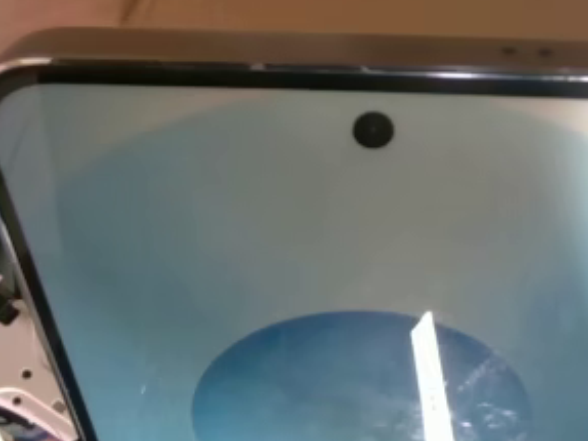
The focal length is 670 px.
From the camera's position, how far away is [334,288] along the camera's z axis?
0.234 feet

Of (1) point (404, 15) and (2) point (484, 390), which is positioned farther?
(1) point (404, 15)

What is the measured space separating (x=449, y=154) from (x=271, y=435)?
4.3 cm

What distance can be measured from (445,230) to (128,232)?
3.3 cm

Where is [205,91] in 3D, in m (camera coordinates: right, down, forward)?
(-0.008, -0.012, 0.062)

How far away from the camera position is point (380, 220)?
0.07 meters

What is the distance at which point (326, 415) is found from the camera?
8.1 centimetres

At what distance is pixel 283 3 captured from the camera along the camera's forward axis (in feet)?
2.77

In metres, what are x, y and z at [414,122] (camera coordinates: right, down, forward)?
(0.011, -0.009, 0.061)

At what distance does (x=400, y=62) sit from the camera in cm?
6.0

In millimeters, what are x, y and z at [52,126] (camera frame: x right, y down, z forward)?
(-23, -9, 66)

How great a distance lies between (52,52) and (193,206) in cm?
1.9

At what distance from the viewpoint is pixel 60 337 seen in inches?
3.09

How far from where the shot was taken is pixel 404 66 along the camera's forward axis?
0.196 feet

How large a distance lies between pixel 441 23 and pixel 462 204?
79.3 cm

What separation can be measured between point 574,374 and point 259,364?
3.7 cm

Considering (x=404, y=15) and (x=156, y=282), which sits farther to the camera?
(x=404, y=15)

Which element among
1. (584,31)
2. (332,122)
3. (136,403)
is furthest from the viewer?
(584,31)

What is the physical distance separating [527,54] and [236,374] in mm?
48

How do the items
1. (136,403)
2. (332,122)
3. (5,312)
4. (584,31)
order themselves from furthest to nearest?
1. (584,31)
2. (5,312)
3. (136,403)
4. (332,122)

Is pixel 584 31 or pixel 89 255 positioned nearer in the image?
pixel 89 255

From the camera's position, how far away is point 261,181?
0.07m

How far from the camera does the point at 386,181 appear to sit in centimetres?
6.5
